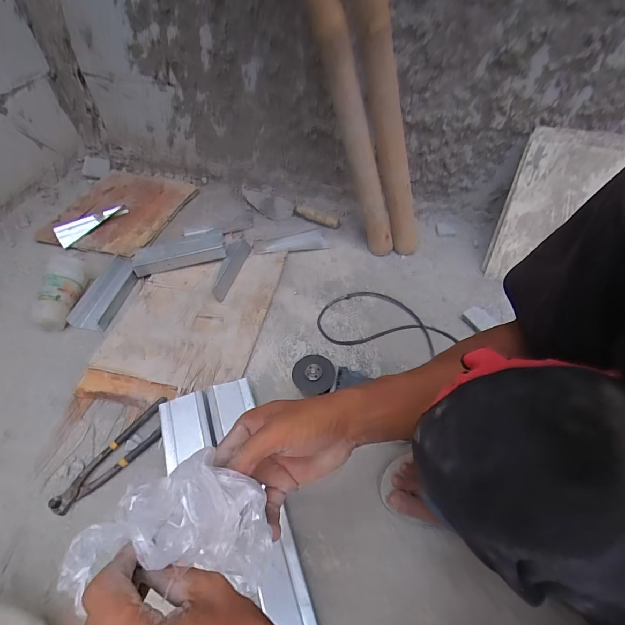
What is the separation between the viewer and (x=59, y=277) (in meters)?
0.754

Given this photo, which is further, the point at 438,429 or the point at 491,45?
the point at 491,45

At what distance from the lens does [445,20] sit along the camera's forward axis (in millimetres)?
631

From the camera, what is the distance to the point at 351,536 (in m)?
0.523

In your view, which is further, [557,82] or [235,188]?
[235,188]

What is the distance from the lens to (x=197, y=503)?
8.81 inches

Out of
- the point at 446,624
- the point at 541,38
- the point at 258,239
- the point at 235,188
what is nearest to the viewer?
the point at 446,624

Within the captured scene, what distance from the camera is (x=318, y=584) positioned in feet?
1.592

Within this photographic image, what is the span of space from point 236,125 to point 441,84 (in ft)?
1.711

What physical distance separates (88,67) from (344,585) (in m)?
1.385

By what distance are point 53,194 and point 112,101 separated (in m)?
0.338

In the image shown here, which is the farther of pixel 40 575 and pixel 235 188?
pixel 235 188

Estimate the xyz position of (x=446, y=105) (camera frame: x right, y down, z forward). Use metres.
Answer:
(0.286, -0.442, 0.749)

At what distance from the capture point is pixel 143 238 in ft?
3.053

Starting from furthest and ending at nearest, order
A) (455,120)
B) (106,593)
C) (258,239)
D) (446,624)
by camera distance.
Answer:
(258,239), (455,120), (446,624), (106,593)

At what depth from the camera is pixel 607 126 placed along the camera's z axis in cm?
69.4

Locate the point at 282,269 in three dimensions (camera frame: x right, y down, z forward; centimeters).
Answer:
(-7.3, -10.7, 86.4)

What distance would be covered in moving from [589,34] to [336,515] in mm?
913

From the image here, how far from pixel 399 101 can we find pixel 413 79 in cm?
4.5

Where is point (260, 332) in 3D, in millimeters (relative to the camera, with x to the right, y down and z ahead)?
(-110, 43, 745)

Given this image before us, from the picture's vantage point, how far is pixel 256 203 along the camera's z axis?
101.3 cm

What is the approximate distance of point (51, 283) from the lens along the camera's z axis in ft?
2.428

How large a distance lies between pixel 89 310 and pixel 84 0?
2.586 ft
